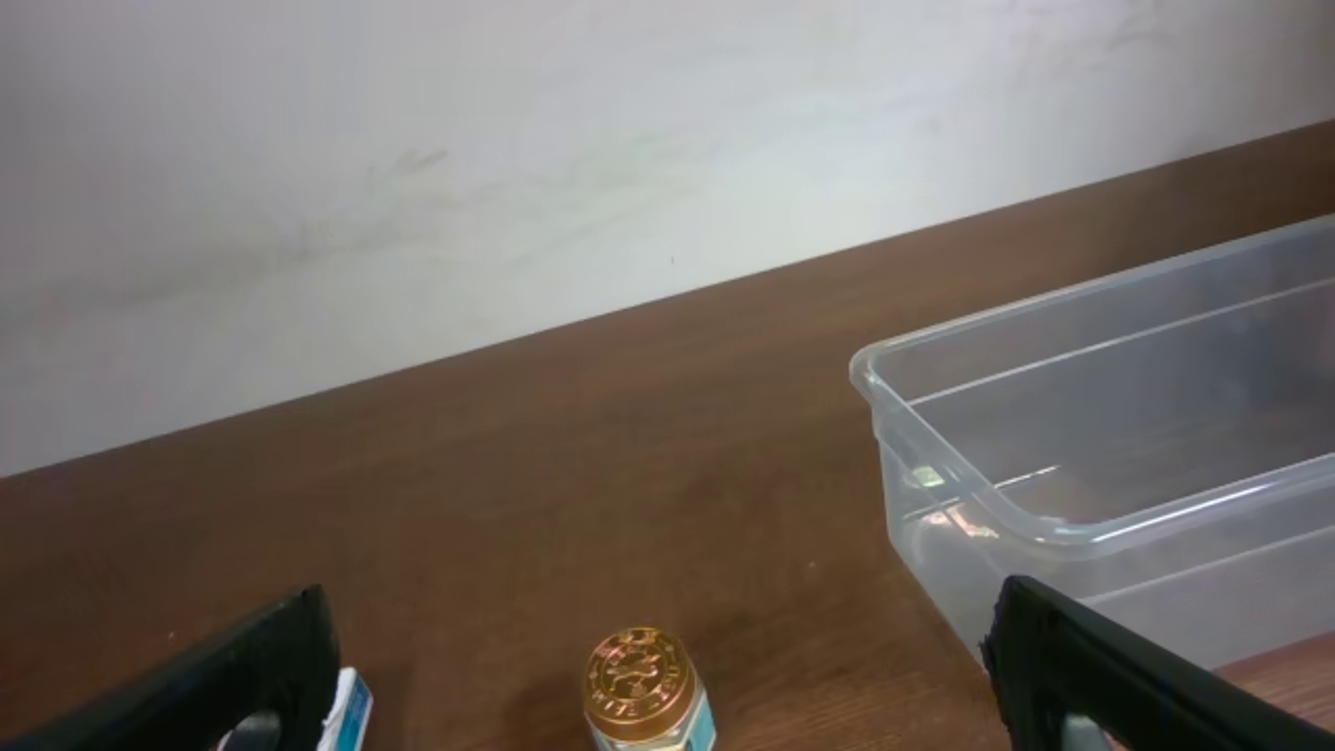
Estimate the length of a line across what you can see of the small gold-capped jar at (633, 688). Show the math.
Real size ≈ 4.1 cm
Endpoints: (583, 688), (704, 688)
Apparent size = 704 - 583 = 121 px
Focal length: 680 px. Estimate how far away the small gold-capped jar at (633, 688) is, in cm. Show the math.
Distance from the camera = focal length × real size / apparent size = 680 × 4.1 / 121 = 23.0 cm
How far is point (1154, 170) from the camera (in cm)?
69.0
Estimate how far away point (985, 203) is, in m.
0.668
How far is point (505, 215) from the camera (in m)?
0.571
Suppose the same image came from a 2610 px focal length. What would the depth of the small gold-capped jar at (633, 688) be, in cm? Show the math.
Distance from the camera = focal length × real size / apparent size = 2610 × 4.1 / 121 = 88.4 cm
